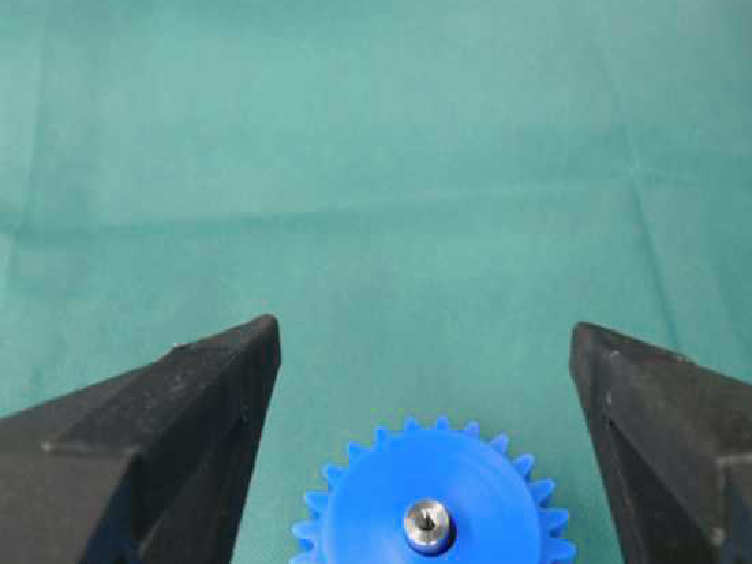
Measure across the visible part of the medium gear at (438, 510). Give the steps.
Real size ~ 7.1 cm
Edge pixels: (311, 510), (564, 510)
Size in pixels = 564 - 311 = 253 px
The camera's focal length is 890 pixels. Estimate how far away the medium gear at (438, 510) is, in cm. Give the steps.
Depth = focal length * real size / size in pixels = 890 * 7.1 / 253 = 25.0 cm
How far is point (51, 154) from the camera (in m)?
0.357
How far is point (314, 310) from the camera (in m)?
0.320
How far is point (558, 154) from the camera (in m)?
0.354
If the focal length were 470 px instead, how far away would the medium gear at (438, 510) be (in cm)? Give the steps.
Depth = focal length * real size / size in pixels = 470 * 7.1 / 253 = 13.2 cm
